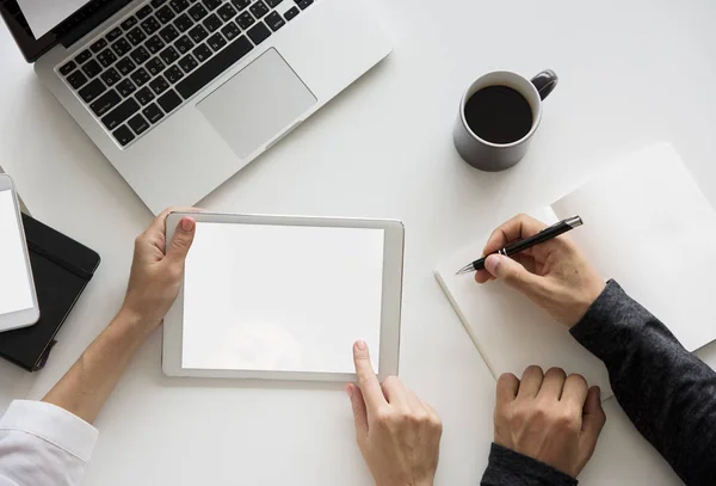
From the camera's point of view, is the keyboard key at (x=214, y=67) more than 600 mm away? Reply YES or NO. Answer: YES
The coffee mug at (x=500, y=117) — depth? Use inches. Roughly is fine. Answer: Somewhere near 43 in.
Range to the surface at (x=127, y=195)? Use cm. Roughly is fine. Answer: Roughly 114 cm from the viewpoint.
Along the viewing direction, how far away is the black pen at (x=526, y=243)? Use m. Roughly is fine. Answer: It's about 1.09 m away.
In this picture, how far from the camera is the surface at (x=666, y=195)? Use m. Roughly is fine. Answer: Roughly 1.13 m.
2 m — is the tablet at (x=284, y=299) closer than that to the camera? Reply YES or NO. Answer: YES
